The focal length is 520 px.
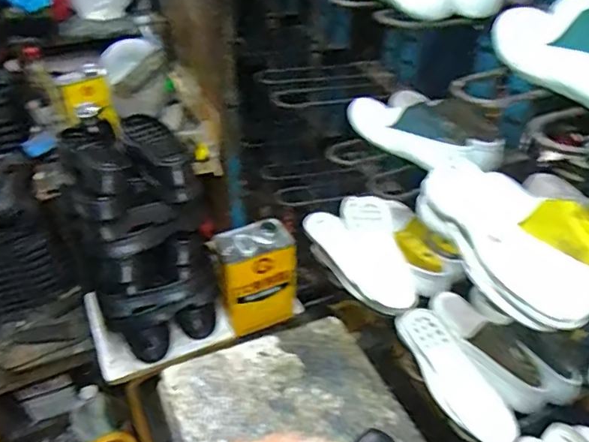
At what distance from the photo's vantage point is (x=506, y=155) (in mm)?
904

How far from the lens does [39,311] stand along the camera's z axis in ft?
4.520

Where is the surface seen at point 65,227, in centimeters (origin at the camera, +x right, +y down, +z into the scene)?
(-52.6, 1.6, 118.5)

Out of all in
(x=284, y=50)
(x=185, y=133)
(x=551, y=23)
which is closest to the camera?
(x=551, y=23)

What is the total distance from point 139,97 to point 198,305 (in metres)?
0.503

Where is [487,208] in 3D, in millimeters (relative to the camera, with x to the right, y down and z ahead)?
(250, -15, 684)

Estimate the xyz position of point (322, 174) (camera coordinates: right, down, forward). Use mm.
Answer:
(72, -121, 1368)

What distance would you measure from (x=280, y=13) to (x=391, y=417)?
3.795 ft

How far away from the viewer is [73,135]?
105.6 centimetres

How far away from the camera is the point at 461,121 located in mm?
931

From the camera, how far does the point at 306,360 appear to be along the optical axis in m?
0.897

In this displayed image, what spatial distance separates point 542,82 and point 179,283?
2.502ft

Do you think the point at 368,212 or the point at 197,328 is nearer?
the point at 368,212

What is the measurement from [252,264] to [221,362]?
223 millimetres

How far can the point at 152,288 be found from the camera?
105.1cm

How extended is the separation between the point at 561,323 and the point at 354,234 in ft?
1.585

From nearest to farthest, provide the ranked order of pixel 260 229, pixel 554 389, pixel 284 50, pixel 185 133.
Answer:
pixel 554 389
pixel 260 229
pixel 185 133
pixel 284 50

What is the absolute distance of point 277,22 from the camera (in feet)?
5.010

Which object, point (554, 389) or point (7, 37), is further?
point (7, 37)

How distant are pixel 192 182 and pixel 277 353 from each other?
0.368 meters

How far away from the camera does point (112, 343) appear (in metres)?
1.136

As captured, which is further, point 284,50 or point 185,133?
point 284,50

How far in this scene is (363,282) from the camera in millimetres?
951
